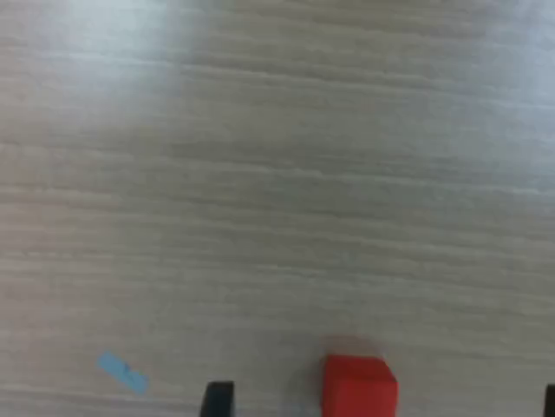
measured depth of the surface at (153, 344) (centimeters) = 22.4
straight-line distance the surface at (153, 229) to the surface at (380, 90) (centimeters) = 10.7
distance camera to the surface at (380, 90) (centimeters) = 21.2
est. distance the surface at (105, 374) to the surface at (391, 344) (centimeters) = 12.2
